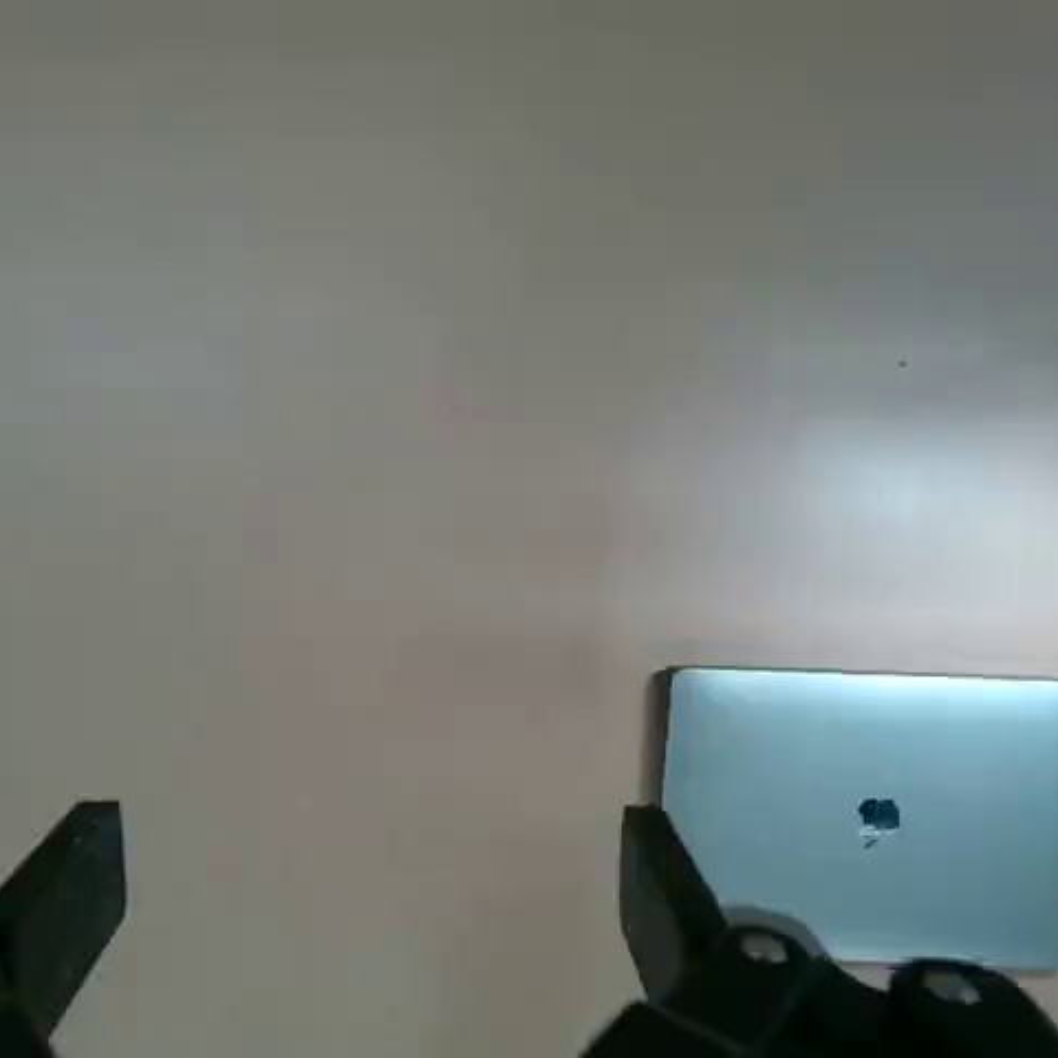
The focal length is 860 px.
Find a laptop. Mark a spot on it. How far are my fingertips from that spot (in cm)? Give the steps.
Where the fingertips would meet: pixel (377, 818), depth ≈ 15.6 cm
Laptop: pixel (907, 814), depth ≈ 59.0 cm
Ahead = object depth - fingertip depth = 59.0 - 15.6 = 43.4 cm
Right of the fingertips ≈ 34.5 cm
Down from the fingertips ≈ 14.0 cm
Total distance = √(ahead² + right² + down²) = √(43.4² + 34.5² + 14.0²) = 57.2 cm
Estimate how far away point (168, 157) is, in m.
0.557
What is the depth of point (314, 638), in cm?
59.3
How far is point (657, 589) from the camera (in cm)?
58.5
